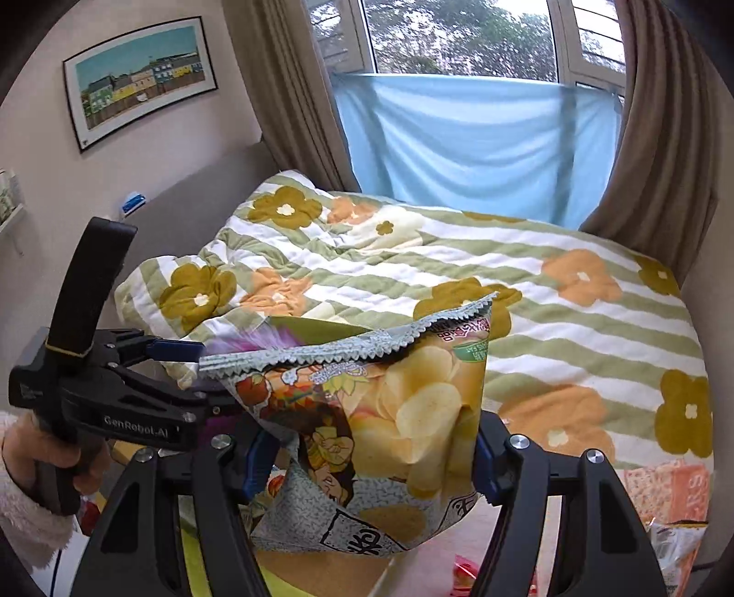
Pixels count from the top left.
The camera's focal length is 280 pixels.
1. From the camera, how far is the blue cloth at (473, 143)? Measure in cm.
102.4
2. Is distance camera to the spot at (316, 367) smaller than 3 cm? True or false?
false
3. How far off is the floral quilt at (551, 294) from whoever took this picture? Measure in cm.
65.8
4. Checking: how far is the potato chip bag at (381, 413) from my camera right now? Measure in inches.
3.1
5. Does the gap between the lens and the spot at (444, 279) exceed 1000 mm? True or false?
false
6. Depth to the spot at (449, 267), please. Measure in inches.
32.4
